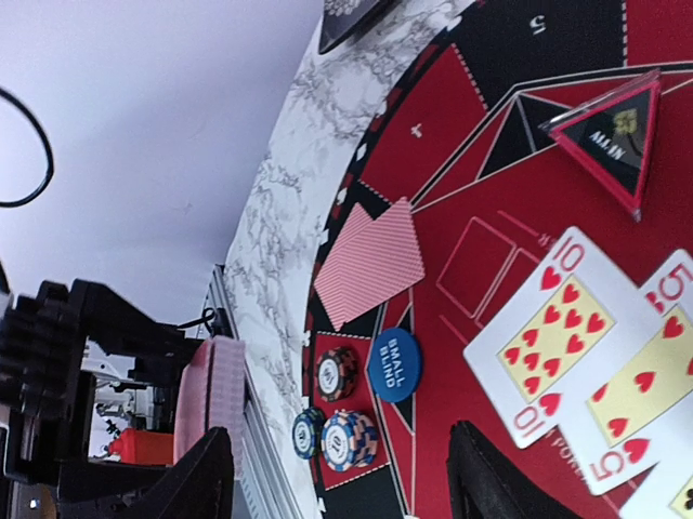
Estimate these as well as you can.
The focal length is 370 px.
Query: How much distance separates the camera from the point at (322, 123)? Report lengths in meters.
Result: ~0.398 m
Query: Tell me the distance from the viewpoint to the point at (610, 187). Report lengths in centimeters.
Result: ~12.9 cm
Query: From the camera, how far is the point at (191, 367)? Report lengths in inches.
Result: ~7.4 in
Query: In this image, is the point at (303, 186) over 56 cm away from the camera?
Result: no
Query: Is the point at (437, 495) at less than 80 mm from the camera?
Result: no
